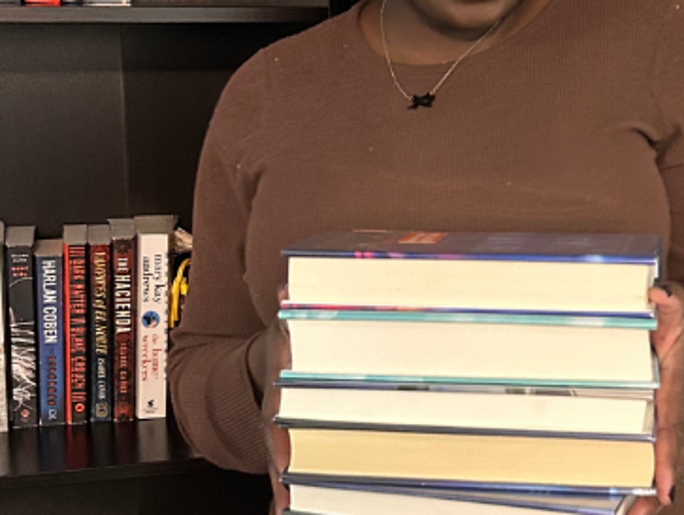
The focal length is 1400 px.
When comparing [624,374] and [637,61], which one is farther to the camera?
[637,61]

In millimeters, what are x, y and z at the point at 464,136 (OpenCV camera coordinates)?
(101, -99, 1145)

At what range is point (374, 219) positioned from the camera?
1.14 meters

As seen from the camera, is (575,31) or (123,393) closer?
(575,31)

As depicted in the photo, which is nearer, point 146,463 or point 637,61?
point 637,61

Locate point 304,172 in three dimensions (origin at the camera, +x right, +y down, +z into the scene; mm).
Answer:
(-31, -71, 1181)

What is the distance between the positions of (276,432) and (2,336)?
30.6 inches

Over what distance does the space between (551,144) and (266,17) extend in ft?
1.74

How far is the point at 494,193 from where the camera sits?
1117 mm

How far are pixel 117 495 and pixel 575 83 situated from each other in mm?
1037

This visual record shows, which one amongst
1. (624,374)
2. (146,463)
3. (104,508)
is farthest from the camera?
(104,508)

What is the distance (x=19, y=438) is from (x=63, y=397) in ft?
0.23

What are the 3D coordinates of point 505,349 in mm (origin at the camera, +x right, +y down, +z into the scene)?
(108, 61, 913)

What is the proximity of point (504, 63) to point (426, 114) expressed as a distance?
79mm

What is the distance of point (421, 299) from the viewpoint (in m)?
0.92

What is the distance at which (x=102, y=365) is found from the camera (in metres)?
1.73

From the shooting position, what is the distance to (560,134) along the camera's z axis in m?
1.13

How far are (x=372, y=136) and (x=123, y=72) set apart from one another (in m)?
0.73

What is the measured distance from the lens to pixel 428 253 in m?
0.91

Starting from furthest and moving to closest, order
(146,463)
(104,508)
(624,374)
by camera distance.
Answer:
(104,508)
(146,463)
(624,374)

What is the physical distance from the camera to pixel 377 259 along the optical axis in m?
0.92

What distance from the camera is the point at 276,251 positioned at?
1184 millimetres

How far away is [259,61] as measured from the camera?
128cm
